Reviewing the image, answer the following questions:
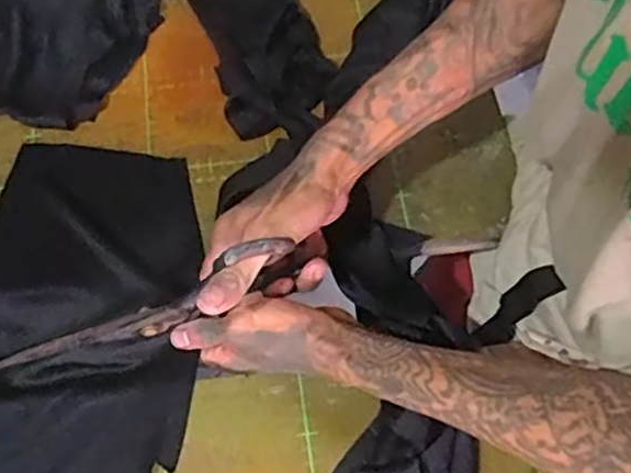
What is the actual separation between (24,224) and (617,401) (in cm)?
44.6

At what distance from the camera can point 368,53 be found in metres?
0.63

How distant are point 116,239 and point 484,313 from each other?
11.96 inches

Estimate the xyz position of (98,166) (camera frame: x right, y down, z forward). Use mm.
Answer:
(-187, -60, 583)

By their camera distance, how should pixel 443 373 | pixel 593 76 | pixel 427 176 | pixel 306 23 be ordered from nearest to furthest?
1. pixel 593 76
2. pixel 443 373
3. pixel 427 176
4. pixel 306 23

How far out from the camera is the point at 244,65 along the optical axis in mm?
628

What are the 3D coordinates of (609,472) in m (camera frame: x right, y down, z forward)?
(0.144, 0.117, 0.354)

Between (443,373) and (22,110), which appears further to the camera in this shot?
(22,110)

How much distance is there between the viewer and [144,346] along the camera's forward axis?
0.52 meters

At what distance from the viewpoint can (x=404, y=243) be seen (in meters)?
0.56

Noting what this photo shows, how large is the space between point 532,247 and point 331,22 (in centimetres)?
29.1

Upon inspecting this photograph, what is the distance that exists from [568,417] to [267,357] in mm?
200

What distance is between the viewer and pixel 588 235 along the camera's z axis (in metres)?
0.37

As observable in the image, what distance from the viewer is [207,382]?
49.5cm

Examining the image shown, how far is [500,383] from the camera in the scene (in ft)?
1.32

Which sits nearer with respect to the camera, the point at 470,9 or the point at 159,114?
the point at 470,9

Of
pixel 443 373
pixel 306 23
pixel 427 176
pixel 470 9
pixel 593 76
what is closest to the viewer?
pixel 593 76

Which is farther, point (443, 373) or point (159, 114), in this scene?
point (159, 114)

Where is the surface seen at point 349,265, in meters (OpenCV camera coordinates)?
(0.026, 0.023, 0.554)

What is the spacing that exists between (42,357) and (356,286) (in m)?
0.25

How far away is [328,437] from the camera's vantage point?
48.6 centimetres

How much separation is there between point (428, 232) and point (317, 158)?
0.14 m

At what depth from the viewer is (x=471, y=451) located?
46.5 cm
